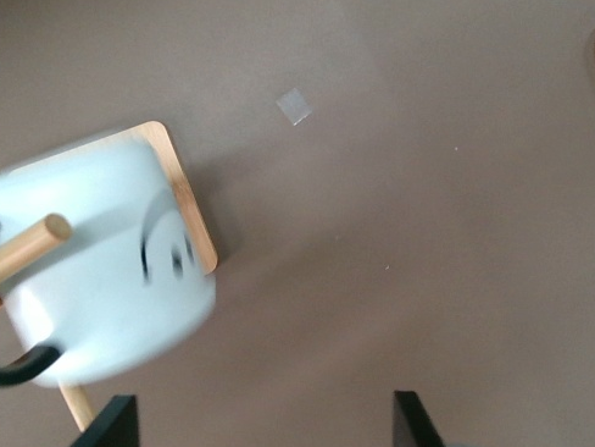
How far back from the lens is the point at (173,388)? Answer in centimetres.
50.1 centimetres
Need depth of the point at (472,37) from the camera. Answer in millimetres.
477 millimetres
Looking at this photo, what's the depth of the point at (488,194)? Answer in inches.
19.7 inches
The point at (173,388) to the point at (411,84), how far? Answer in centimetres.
40.2 centimetres
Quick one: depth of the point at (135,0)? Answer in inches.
17.5 inches
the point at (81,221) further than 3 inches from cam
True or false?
true
